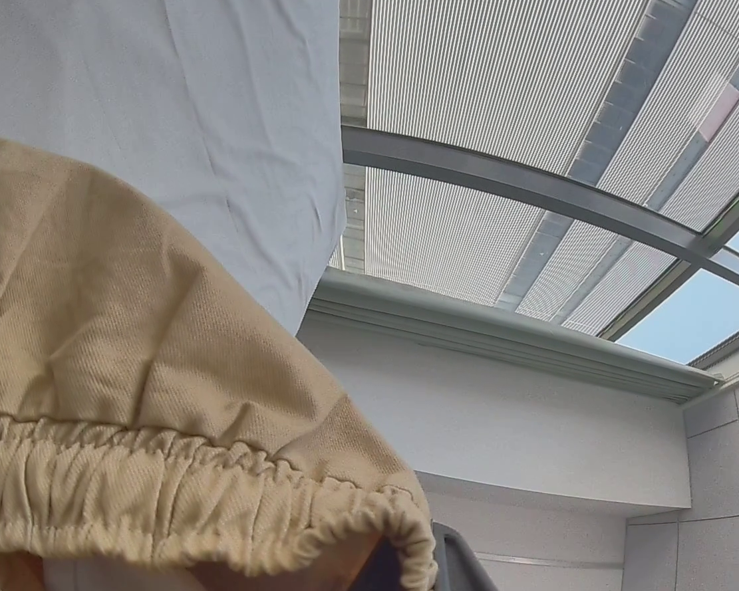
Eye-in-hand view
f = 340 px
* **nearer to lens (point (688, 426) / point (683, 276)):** point (683, 276)
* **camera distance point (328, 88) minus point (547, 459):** -0.7 m
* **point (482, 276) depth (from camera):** 1.7 m
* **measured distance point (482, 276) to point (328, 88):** 1.1 m
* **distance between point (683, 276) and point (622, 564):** 2.4 m
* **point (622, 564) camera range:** 1.8 m
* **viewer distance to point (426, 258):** 1.7 m
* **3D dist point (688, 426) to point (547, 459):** 1.3 m
